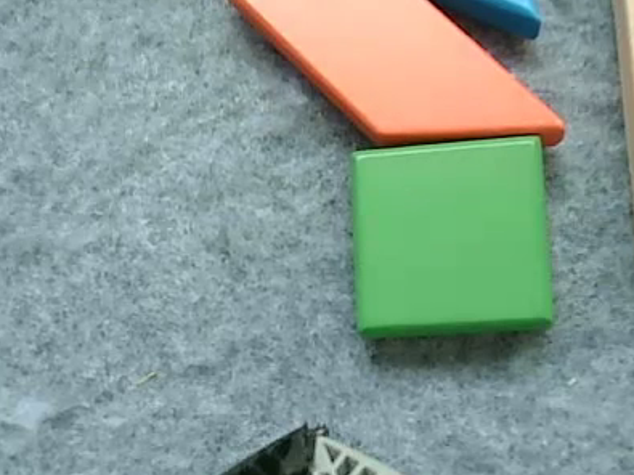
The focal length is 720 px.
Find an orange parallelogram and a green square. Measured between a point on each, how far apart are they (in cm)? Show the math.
Orange parallelogram: at (386, 52), depth ≈ 13.7 cm
Green square: at (453, 235), depth ≈ 13.0 cm
Difference in the image plane ≈ 3.7 cm
Depth difference = 13.7 - 13.0 = 0.7 cm
Distance = √(difference in the image plane² + depth difference²) = √(3.7² + 0.7²) = 3.8 cm
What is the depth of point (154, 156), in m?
0.152
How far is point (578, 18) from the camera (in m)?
0.141
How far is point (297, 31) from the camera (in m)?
0.140
